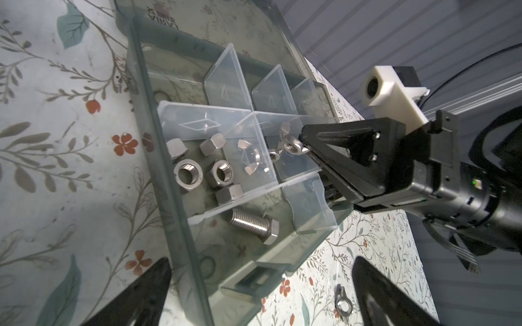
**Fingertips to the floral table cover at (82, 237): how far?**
10.6cm

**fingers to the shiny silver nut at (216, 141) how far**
10.1cm

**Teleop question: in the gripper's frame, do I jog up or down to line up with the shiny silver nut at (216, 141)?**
up

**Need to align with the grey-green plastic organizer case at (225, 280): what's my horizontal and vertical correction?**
3.0cm left / 6.5cm down

